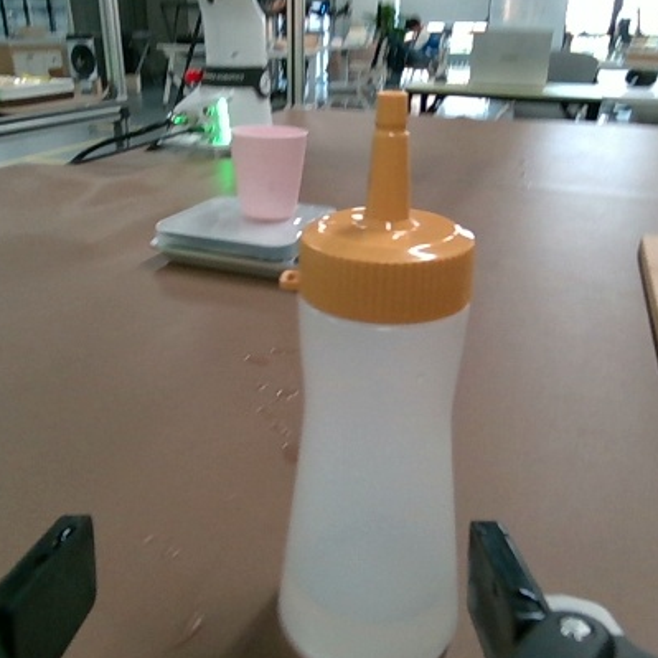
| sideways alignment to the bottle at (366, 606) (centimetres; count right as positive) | 2.4 |
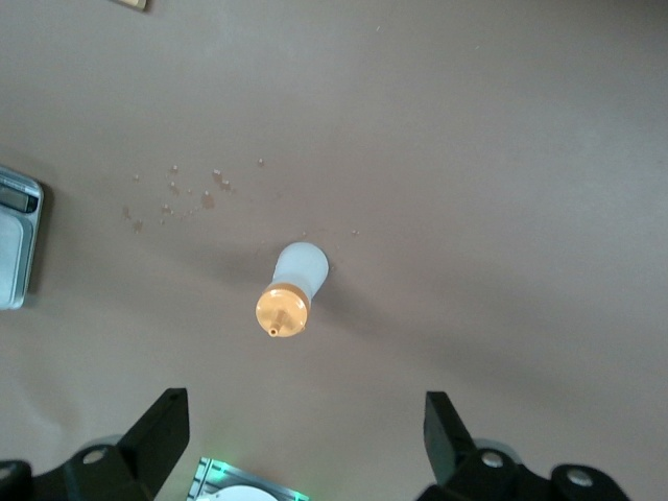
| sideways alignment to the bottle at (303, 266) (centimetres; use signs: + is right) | -2.7 |
